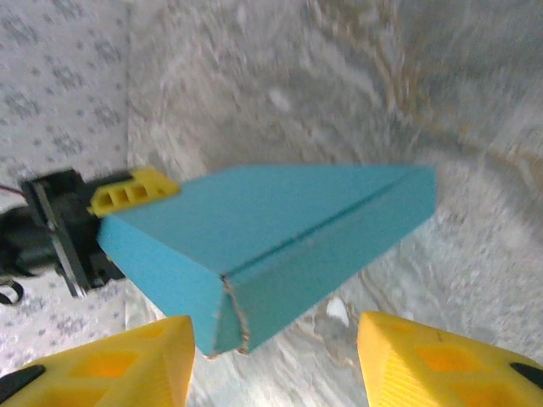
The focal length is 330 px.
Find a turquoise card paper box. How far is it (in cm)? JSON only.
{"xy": [238, 253], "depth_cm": 12.0}
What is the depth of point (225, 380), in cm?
37.7
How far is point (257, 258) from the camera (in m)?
0.11
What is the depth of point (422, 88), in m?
0.19
